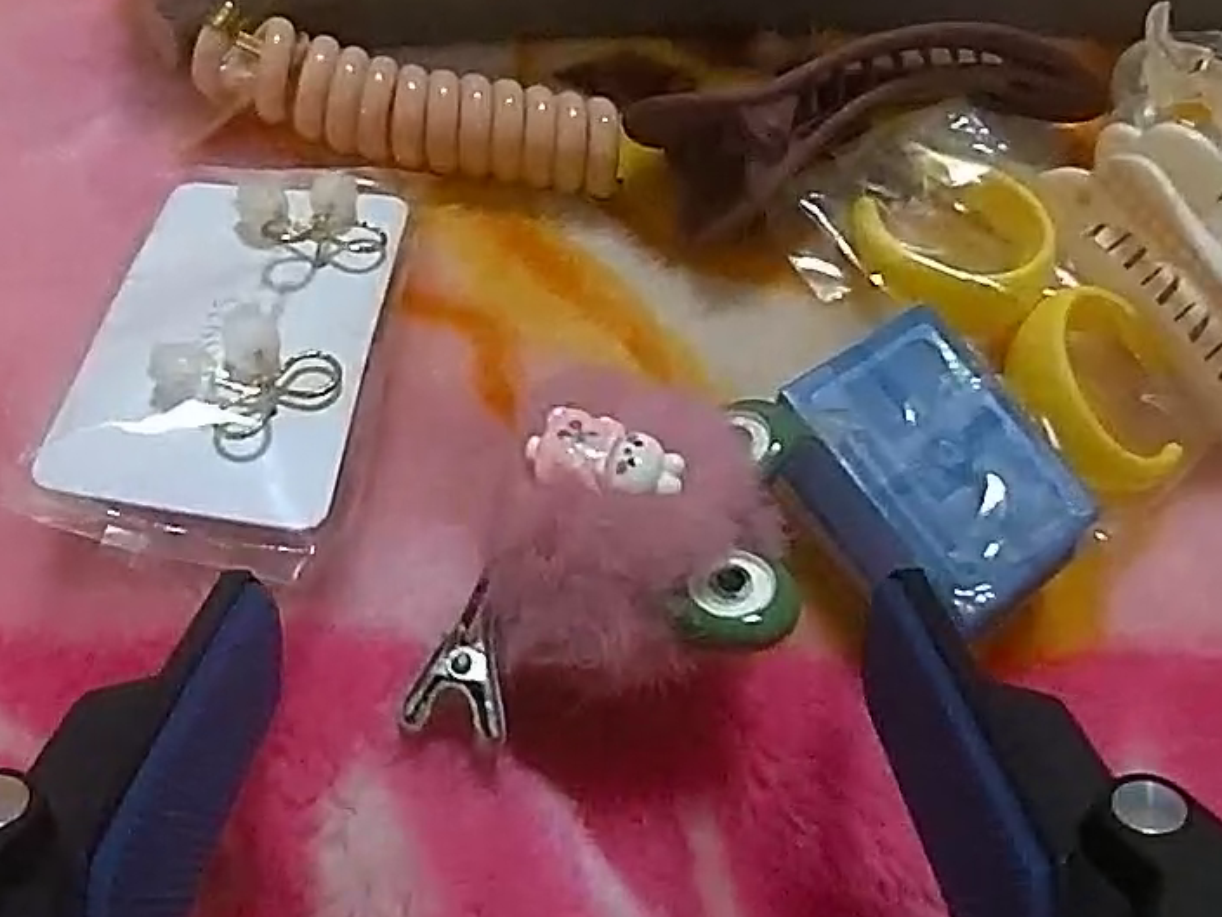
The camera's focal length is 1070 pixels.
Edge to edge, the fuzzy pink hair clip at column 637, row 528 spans 34 millimetres.
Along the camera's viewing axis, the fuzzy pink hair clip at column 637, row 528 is 118 millimetres out.
